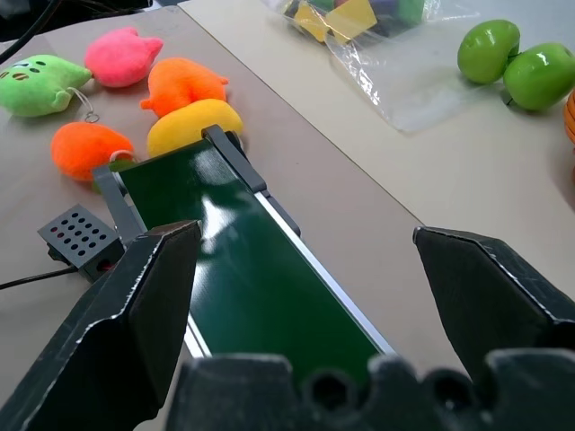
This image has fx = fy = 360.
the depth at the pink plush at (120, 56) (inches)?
16.8 inches or so.
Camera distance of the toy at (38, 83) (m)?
Estimated at 0.387 meters.
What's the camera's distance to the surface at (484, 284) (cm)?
Around 7.1 centimeters.
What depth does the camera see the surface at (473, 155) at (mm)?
Looks like 378 millimeters.
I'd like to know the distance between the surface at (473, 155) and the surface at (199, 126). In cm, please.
Around 28.9 centimeters.
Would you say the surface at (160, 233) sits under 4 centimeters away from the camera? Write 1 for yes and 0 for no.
0
